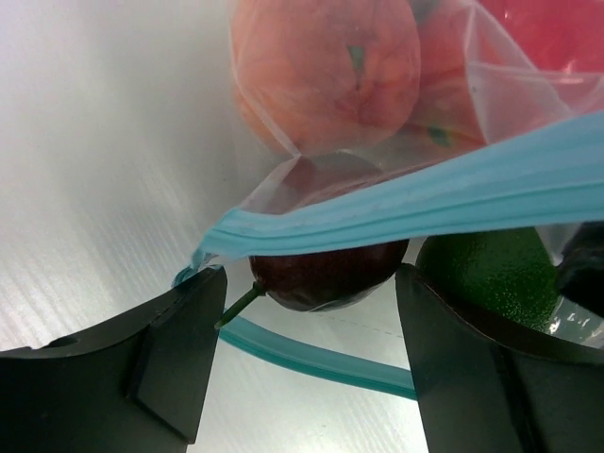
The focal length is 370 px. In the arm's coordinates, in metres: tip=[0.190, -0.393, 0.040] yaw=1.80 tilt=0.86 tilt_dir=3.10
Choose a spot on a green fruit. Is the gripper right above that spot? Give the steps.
Green fruit: at (500, 271)
Spot straight below the gripper: (309, 274)
Offset right in the picture ≈ 0.037 m
Offset up in the picture ≈ 0.009 m
Picture right, in the arm's axes = (cos(yaw), sin(yaw)) = (cos(1.80), sin(1.80)) = (-0.227, 0.974)
Picture up, in the arm's axes = (-sin(yaw), cos(yaw)) = (-0.974, -0.227)
Move = offset right × picture right + offset up × picture up = 0.037 × (-0.227, 0.974) + 0.009 × (-0.974, -0.227) = (-0.017, 0.034) m
Goal = tip + move = (0.190, -0.393) + (-0.017, 0.034) = (0.173, -0.359) m
Distance to move = √((-0.017)² + 0.034²) = 0.038 m
Lined up (within 0.02 m)? 0.038 ≥ 0.02, so no
